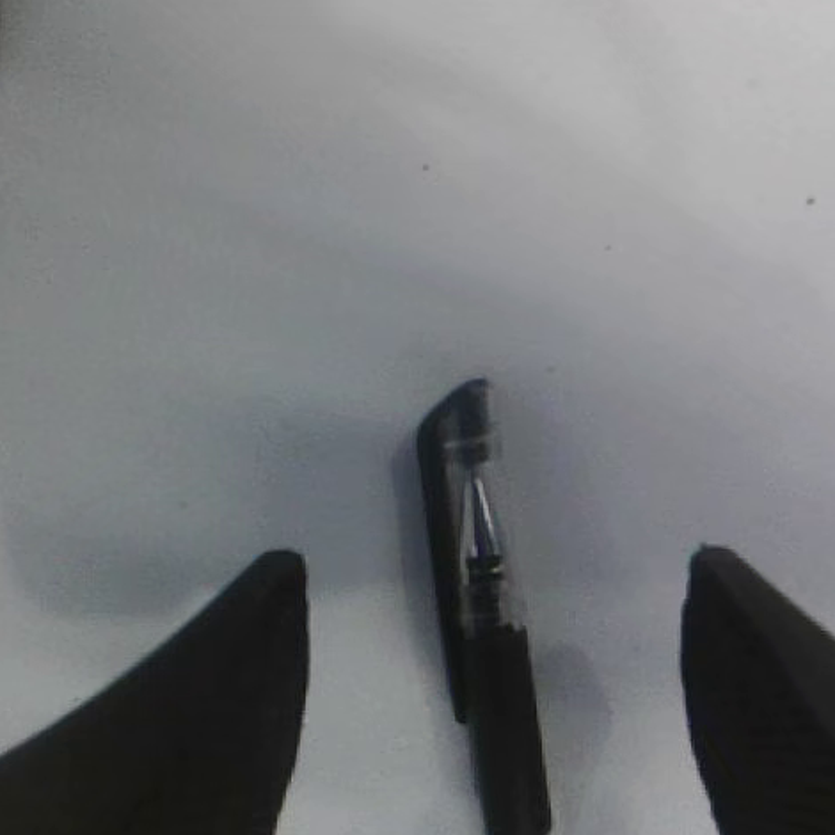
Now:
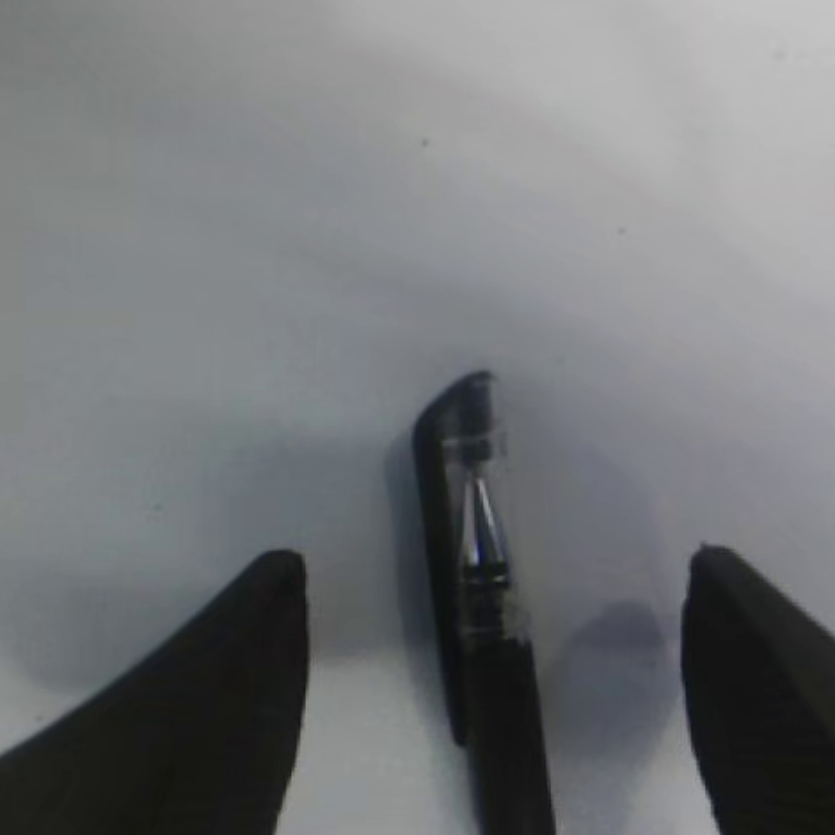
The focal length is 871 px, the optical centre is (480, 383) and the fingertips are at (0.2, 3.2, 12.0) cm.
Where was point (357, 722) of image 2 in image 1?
[361, 690]
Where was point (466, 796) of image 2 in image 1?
[466, 771]
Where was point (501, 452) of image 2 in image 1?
[498, 453]
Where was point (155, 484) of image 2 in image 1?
[176, 468]
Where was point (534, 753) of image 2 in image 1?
[530, 734]
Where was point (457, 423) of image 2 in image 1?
[457, 427]
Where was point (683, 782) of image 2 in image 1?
[664, 761]
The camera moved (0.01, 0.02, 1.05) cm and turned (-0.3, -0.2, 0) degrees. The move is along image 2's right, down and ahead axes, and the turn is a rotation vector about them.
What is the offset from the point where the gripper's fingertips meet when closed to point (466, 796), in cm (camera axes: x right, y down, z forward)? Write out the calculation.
Match in image 1: (466, 771)
Lens distortion: small
Corrected for the turn = (466, 771) rotated by (0.3, 0.2, 0) degrees = (469, 766)
Disparity in y = 766 − 796 = -30 px
Pixels from centre = 766 − 383 = 383 px
Depth = (focal length × move down − pixels from centre × move ahead) / disparity = (871 × 0.02 − 383 × 1.05) / (-30) = (17.42 − 402.15) / (-30) = -384.73 / (-30) = 12.8 cm
Right of the camera = (x − centre x) × depth / focal length = (466 − 480) × 12.8 / 871 = -0.2 cm
Down from the camera = (y − centre y) × depth / focal length = (796 − 383) × 12.8 / 871 = 6.1 cm
Offset = (right, down, depth) − fingertips = (-0.2, 6.1, 12.8) − (0.2, 3.2, 12.0) = (-0.4, 2.9, 0.8) cm
Would the fingertips close on that exact spot? no
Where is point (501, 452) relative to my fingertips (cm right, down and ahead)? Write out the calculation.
Match in image 1: (498, 453)
Lens distortion: small
Corrected for the turn = (498, 453) rotated by (0.3, 0.2, 0) degrees = (501, 448)
Disparity in y = 448 − 452 = -4 px, too small to triangulate
Depth ≈ 12.5 cm
Right of the camera = (x − centre x) × depth / focal length = (501 − 480) × 12.5 / 871 = 0.3 cm
Down from the camera = (y − centre y) × depth / focal length = (452 − 383) × 12.5 / 871 = 1.0 cm
Offset = (right, down, depth) − fingertips = (0.3, 1.0, 12.5) − (0.2, 3.2, 12.0) = (0.1, -2.2, 0.5) cm
Would the fingertips close on that exact spot? no
